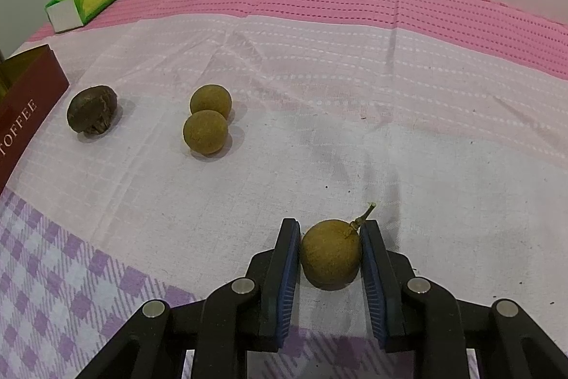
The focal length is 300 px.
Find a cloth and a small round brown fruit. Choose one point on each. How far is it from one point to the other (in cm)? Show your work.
Cloth: pixel (521, 156), depth ≈ 15.7 cm
Small round brown fruit: pixel (204, 128), depth ≈ 14.5 cm
Difference in the image plane ≈ 18.5 cm
Depth difference = 15.7 - 14.5 = 1.2 cm
Distance = √(difference in the image plane² + depth difference²) = √(18.5² + 1.2²) = 18.5 cm
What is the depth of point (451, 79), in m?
0.203
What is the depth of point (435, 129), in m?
0.169
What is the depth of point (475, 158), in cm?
15.5
